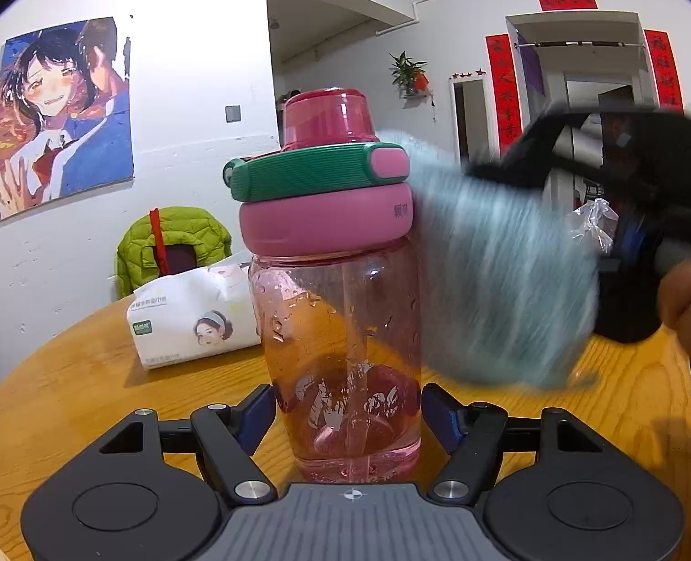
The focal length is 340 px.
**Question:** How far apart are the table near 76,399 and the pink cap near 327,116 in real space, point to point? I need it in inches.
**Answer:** ~14.3 inches

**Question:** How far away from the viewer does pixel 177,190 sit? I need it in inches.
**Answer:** ~57.6 inches

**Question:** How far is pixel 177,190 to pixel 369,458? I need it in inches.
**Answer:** ~65.0 inches

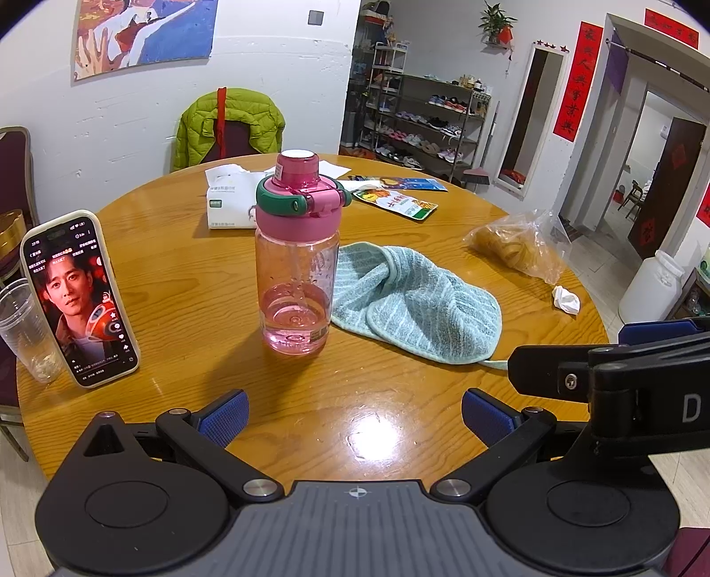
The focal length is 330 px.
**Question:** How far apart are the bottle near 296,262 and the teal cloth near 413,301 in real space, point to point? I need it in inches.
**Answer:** ~6.9 inches

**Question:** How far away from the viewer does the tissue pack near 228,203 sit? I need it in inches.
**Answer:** ~18.3 inches

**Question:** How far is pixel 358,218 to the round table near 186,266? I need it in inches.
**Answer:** ~12.5 inches

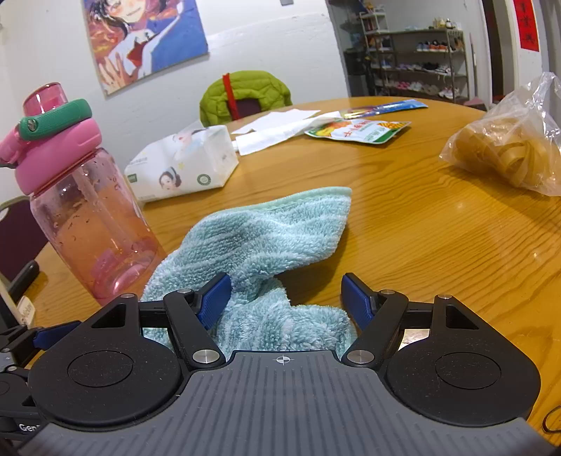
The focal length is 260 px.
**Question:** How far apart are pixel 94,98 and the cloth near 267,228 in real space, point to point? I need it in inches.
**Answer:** ~69.5 inches

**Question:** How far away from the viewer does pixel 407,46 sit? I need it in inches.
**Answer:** ~94.4 inches

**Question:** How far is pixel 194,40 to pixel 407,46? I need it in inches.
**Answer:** ~100.7 inches

